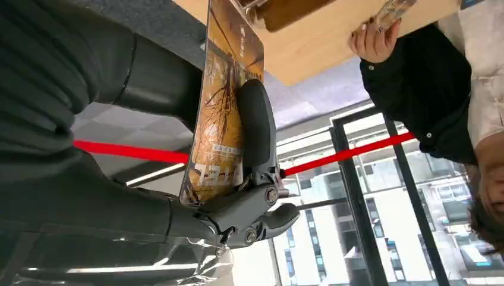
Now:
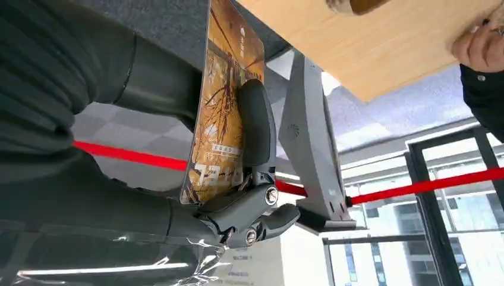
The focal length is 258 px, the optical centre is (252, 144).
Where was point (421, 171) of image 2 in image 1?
[343, 143]
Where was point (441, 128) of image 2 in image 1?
[358, 106]
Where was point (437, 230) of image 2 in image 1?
[356, 192]
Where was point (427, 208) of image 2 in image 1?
[348, 175]
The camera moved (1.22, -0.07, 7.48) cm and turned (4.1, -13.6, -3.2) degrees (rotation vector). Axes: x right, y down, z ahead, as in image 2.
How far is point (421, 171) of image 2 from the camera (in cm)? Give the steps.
In image 1: (343, 143)
Lens distortion: small
Corrected for the turn = (343, 143) rotated by (-4.1, 13.6, 3.2) degrees = (420, 170)
Disparity in x = 420 - 421 = -1 px, too small to triangulate
Depth by eye: about 314.4 cm
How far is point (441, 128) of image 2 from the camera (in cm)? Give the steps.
In image 1: (358, 106)
Lens distortion: small
Corrected for the turn = (358, 106) rotated by (-4.1, 13.6, 3.2) degrees = (440, 129)
Disparity in x = 440 - 441 = -1 px, too small to triangulate
Depth by eye: about 288.3 cm
